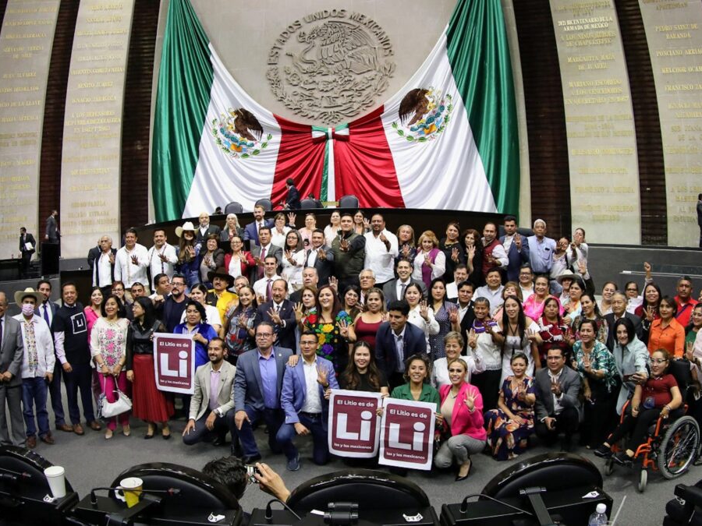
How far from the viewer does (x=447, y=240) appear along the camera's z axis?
8.25m

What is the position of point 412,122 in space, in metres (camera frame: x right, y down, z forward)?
(1.26, -2.89, 14.13)

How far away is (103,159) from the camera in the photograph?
15.1m

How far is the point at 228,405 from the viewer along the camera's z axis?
6217mm

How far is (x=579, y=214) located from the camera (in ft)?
45.8

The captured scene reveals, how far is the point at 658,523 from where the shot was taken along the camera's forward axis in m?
4.74

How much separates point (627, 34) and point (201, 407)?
12.0 metres

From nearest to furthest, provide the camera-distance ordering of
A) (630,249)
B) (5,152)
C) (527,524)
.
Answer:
(527,524), (630,249), (5,152)

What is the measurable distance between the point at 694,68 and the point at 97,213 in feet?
41.7

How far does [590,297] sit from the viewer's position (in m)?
6.83

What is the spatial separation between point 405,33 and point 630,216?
6.07 m

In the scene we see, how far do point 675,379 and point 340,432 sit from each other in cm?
280

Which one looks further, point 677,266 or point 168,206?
point 168,206

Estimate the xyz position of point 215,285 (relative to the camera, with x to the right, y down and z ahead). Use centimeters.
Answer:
(-149, 25, 756)

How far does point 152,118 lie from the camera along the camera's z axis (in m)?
15.5

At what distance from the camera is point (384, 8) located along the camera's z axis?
14.9 m

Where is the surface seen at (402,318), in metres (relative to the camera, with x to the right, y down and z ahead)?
(0.47, 0.50, 6.18)

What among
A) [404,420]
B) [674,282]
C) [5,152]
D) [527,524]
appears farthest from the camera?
[5,152]

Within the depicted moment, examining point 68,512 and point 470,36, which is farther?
point 470,36

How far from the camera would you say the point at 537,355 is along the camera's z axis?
6.34 meters

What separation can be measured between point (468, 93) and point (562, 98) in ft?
7.05

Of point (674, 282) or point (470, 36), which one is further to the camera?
point (470, 36)

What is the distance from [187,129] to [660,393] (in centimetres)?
1142
